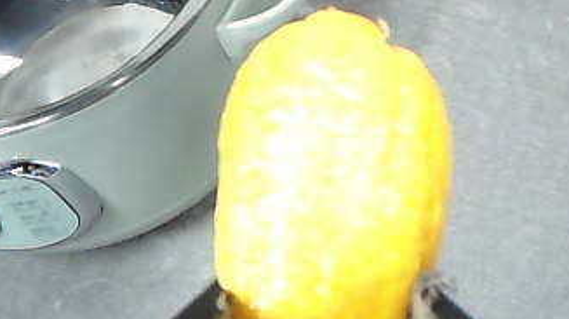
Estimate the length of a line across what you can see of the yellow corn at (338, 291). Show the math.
Actual size ≈ 2.9 cm
Endpoints: (225, 287), (409, 295)
Size in the image = √((409 − 225)² + (295 − 287)²) = 184 px
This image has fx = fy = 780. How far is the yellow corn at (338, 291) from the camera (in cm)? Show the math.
Depth = focal length × actual size ÷ size in the image = 780 × 2.9 ÷ 184 = 12.3 cm
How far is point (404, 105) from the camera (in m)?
0.12
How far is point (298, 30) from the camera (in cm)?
12.9
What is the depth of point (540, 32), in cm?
48.0
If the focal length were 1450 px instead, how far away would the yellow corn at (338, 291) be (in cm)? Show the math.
Depth = focal length × actual size ÷ size in the image = 1450 × 2.9 ÷ 184 = 22.9 cm
